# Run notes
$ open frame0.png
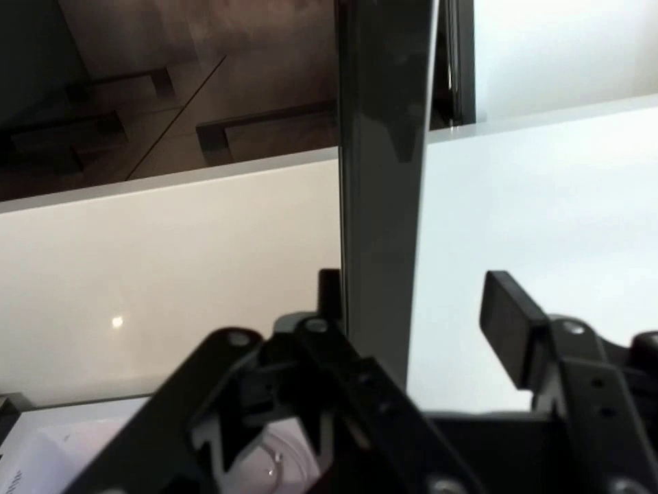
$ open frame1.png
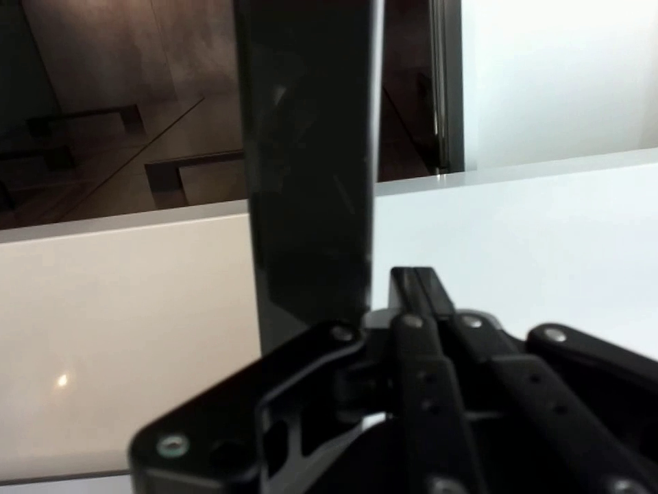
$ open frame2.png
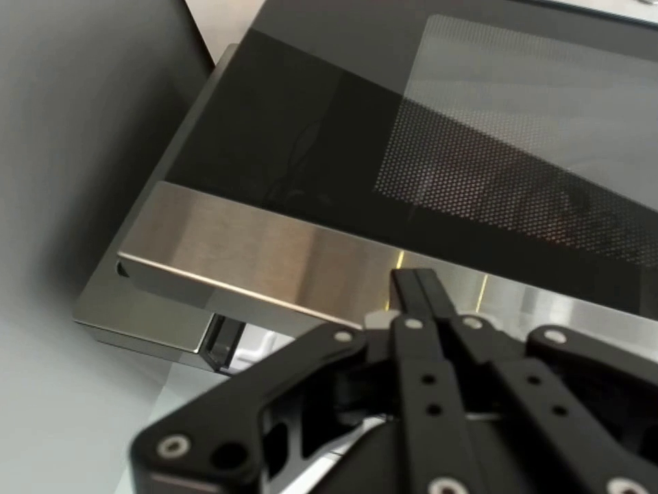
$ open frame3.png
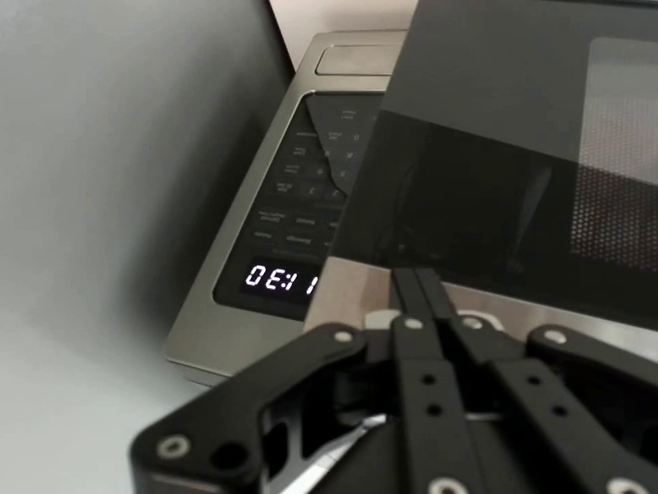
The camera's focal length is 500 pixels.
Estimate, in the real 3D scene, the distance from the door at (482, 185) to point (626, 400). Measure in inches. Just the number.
4.2
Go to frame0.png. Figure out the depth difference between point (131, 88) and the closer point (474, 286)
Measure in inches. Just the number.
17.6
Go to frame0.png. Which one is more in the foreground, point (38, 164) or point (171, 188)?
point (171, 188)
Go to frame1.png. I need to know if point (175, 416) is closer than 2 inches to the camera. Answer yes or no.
No
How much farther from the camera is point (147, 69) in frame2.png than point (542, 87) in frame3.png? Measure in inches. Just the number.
9.0
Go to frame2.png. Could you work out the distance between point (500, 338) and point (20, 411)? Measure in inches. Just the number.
15.5
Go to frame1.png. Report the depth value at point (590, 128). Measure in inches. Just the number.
19.6
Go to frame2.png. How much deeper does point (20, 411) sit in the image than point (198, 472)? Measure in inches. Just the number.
11.8
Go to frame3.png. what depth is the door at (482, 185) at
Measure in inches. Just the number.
7.7
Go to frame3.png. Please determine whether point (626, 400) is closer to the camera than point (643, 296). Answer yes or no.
Yes
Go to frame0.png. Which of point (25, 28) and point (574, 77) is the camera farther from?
point (25, 28)
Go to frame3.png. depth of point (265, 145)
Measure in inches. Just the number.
13.9
